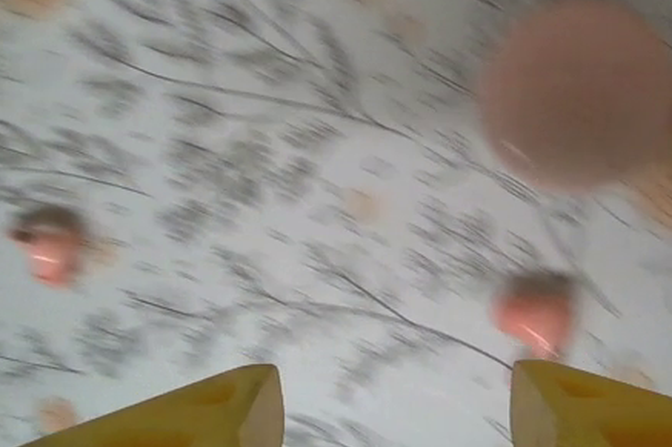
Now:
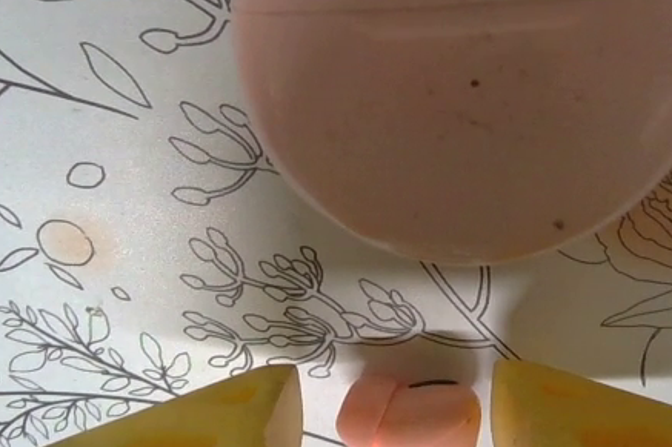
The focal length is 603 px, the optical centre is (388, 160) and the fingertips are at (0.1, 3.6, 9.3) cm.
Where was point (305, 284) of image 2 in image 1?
[476, 233]
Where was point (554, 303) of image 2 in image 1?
[610, 249]
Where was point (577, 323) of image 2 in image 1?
[623, 263]
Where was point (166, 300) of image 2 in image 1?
[400, 242]
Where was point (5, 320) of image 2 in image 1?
[307, 252]
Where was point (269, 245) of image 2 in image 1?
[461, 208]
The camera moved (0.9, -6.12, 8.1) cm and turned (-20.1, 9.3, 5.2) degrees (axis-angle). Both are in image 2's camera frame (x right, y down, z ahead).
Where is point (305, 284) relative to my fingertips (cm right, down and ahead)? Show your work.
Same point in image 1: (476, 233)
Lens distortion: small
With the camera's turn undone = (476, 233) rotated by (20.1, -9.3, -5.2) degrees = (374, 15)
Disparity in y = 15 − 284 = -269 px
Pixels from centre = 15 − 160 = -145 px
Depth = (focal length × move down − pixels from centre × move ahead) ÷ disparity = (603 × (-6.12) − (-145) × 8.1) ÷ (-269) = (-3690.36 − (-1174.5)) ÷ (-269) = -2515.86 ÷ (-269) = 9.4 cm
Right of the camera = (x − centre x) × depth ÷ focal length = (305 − 388) × 9.4 ÷ 603 = -1.3 cm
Down from the camera = (y − centre y) × depth ÷ focal length = (284 − 160) × 9.4 ÷ 603 = 1.9 cm
From the fingertips = (right, down, depth) − fingertips = (-1.3, 1.9, 9.4) − (0.1, 3.6, 9.3) = (-1.4, -1.7, 0.1) cm
Would the fingertips close on that exact spot? maybe
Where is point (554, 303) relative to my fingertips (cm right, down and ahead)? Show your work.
Same point in image 1: (610, 249)
Lens distortion: small
With the camera's turn undone = (610, 249) rotated by (20.1, -9.3, -5.2) degrees = (503, 20)
Disparity in y = 20 − 303 = -283 px
Pixels from centre = 20 − 160 = -140 px
Depth = (focal length × move down − pixels from centre × move ahead) ÷ disparity = (603 × (-6.12) − (-140) × 8.1) ÷ (-283) = (-3690.36 − (-1134)) ÷ (-283) = -2556.36 ÷ (-283) = 9.0 cm
Right of the camera = (x − centre x) × depth ÷ focal length = (554 − 388) × 9.0 ÷ 603 = 2.5 cm
Down from the camera = (y − centre y) × depth ÷ focal length = (303 − 160) × 9.0 ÷ 603 = 2.1 cm
From the fingertips = (right, down, depth) − fingertips = (2.5, 2.1, 9.0) − (0.1, 3.6, 9.3) = (2.4, -1.5, -0.3) cm
Would the fingertips close on that exact spot? maybe
